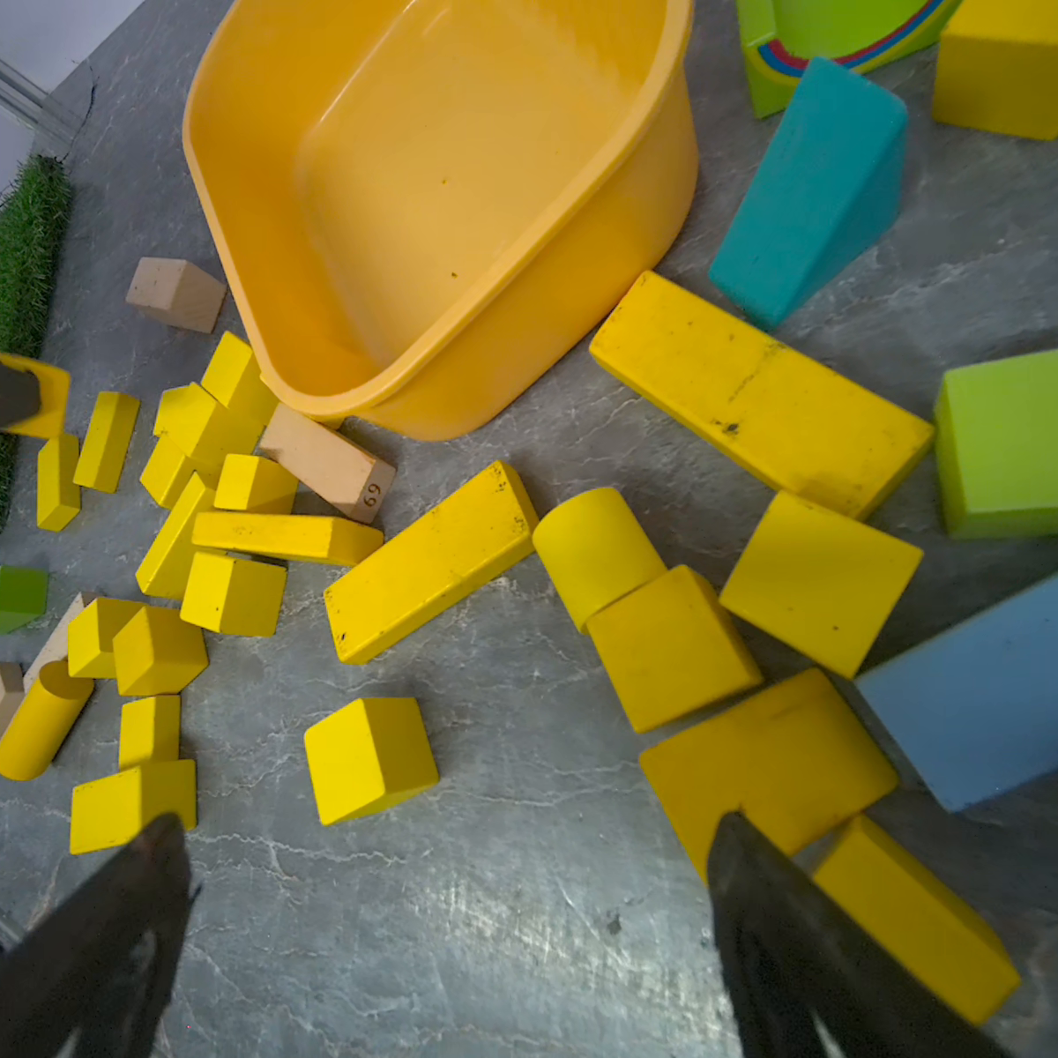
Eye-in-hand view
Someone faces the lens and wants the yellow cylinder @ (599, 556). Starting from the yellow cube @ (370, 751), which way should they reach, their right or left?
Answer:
left
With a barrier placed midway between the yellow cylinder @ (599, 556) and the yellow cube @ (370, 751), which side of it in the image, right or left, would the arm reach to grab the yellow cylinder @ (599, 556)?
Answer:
right
